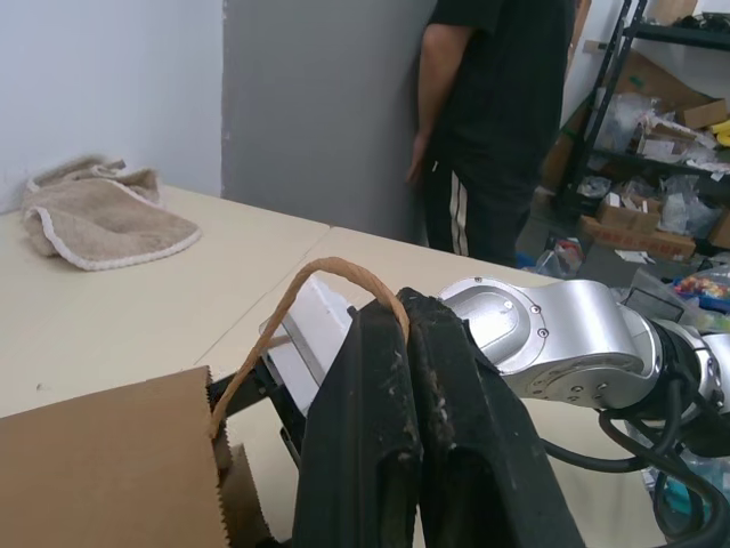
Along the viewing direction, how far away is the surface at (491, 339)?
~0.217 m
The surface at (576, 354) and the surface at (673, 309): which of them is farther from the lens?
the surface at (673, 309)
Now find how far the surface at (673, 309) is from the surface at (533, 370).
~1.458 m
The surface at (477, 299) or the surface at (524, 202): which one is farther away from the camera?
the surface at (524, 202)
